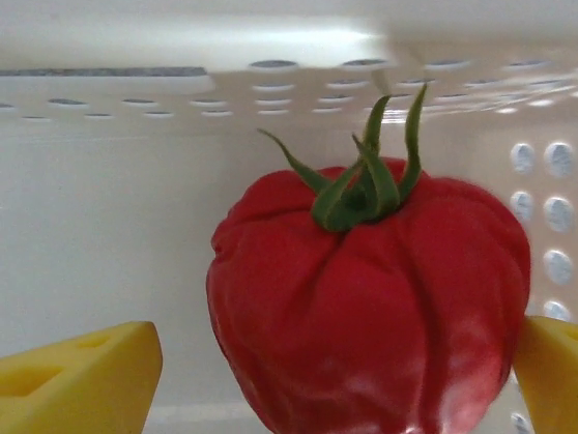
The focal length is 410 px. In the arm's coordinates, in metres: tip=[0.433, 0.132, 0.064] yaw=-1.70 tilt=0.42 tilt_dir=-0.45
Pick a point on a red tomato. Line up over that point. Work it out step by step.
Red tomato: pixel (373, 290)
Where the gripper would land: (337, 339)
Offset right in the image ≈ 0.004 m
Offset up in the image ≈ 0.018 m
Image right, in the arm's axes = (cos(yaw), sin(yaw)) = (cos(-1.70), sin(-1.70)) = (-0.129, -0.992)
Image up, in the arm's axes = (-sin(yaw), cos(yaw)) = (0.992, -0.129)
Move = offset right * image right + offset up * image up = 0.004 * (-0.129, -0.992) + 0.018 * (0.992, -0.129) = (0.017, -0.006) m
Goal = tip + move = (0.433, 0.132) + (0.017, -0.006) = (0.450, 0.126) m
Length of the move = sqrt(0.017^2 + (-0.006)^2) = 0.018 m
Lined up to begin with (within 0.02 m)? 0.018 < 0.02, so yes
